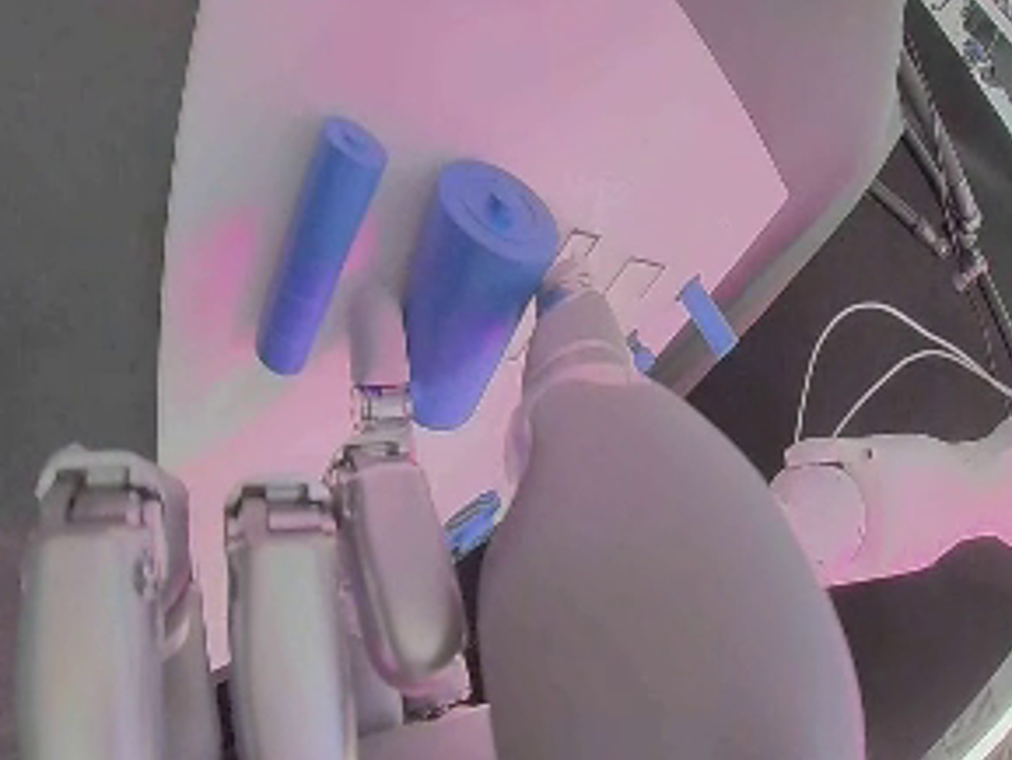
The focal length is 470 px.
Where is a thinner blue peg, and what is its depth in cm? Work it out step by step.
Location: (316, 243)
Endpoints: (278, 372), (360, 127)
Span in pixels = √((360 − 278)² + (372 − 127)²) = 258 px
Actual span ≈ 4.9 cm
Depth = focal length × actual span ÷ span in pixels = 470 × 4.9 ÷ 258 = 8.9 cm
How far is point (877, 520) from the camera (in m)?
0.337
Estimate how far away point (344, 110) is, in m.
0.085
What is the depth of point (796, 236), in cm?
43.0
